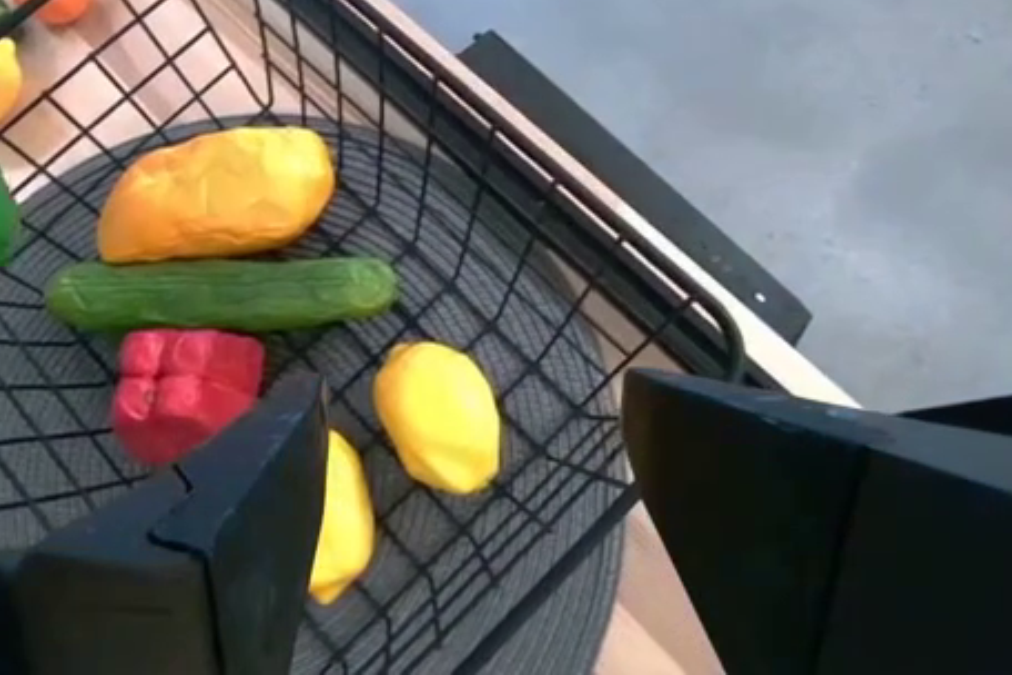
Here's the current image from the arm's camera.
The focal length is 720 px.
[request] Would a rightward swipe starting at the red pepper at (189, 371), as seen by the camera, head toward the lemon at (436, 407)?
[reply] yes
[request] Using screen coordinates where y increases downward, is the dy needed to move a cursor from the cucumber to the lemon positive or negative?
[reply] positive
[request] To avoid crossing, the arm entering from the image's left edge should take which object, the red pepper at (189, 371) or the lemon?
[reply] the red pepper
